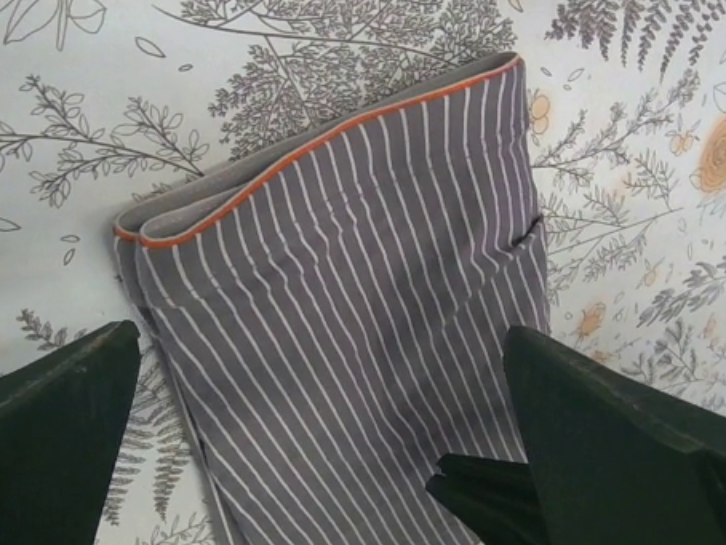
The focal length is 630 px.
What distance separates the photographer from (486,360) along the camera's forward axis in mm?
282

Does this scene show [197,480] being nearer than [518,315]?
Yes

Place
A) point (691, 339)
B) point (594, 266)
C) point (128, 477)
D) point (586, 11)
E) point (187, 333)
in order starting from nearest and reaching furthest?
point (187, 333), point (128, 477), point (586, 11), point (594, 266), point (691, 339)

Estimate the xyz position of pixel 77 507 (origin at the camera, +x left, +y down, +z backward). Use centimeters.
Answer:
(5.2, 4.3, -11.2)

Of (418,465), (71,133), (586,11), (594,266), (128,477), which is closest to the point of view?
(71,133)

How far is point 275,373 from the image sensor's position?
231 millimetres

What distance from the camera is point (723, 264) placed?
1.307 feet

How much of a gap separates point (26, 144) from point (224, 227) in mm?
57

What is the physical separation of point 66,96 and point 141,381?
9.5 centimetres

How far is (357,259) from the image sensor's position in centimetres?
23.4

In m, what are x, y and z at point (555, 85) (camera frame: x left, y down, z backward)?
(-0.078, -0.076, -0.258)

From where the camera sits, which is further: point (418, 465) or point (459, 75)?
point (418, 465)

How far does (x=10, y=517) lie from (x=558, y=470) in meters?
0.09

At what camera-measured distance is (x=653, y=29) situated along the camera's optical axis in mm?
278

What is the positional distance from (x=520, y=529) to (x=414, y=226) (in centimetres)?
11.9

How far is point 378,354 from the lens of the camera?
25.8 cm

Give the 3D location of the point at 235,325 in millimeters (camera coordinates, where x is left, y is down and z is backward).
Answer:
(42, 17, -207)

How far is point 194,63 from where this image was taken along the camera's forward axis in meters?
0.17

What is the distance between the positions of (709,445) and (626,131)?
0.24 metres

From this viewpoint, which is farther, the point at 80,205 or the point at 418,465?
the point at 418,465

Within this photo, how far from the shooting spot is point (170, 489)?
22.9 centimetres

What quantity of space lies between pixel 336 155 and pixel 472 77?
0.06m

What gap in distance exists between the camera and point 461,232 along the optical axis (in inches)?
9.36
